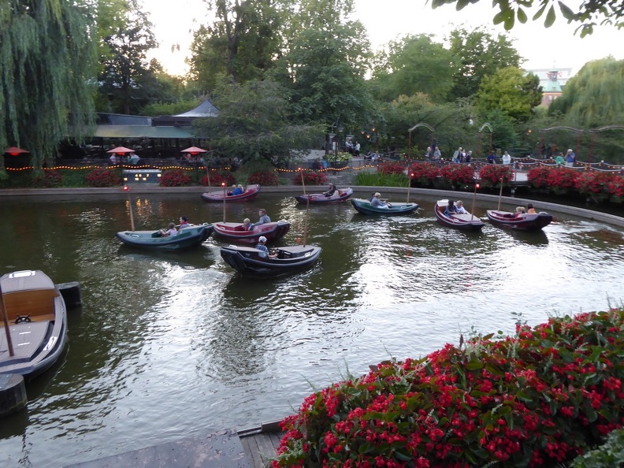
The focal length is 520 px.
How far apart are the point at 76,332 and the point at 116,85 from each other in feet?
139

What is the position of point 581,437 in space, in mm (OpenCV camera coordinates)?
(2649, 1999, 5078)

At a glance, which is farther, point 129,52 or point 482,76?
point 482,76

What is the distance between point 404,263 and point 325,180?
57.5 ft

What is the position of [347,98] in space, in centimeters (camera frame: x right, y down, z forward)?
(245, -951, 3622)

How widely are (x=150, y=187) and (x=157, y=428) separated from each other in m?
26.8

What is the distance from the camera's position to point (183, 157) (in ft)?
126

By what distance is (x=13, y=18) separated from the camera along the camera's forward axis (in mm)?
26203

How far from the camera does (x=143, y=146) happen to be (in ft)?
133

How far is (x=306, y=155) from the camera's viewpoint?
36.5 metres

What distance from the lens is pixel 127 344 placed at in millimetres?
11875

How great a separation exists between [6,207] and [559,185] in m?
30.0

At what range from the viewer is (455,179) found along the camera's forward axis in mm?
32531

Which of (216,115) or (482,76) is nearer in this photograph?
(216,115)

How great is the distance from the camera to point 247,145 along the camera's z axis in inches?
1280

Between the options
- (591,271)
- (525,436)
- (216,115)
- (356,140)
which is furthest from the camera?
(356,140)

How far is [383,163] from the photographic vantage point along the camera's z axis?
36188mm

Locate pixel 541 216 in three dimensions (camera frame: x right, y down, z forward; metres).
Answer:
(9.57, -0.74, 21.55)

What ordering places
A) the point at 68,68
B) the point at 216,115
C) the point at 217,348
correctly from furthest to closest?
the point at 216,115
the point at 68,68
the point at 217,348

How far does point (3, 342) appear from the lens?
33.9 ft

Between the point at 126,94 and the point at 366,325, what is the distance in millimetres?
44477

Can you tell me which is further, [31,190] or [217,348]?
[31,190]

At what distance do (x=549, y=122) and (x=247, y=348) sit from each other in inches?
1461
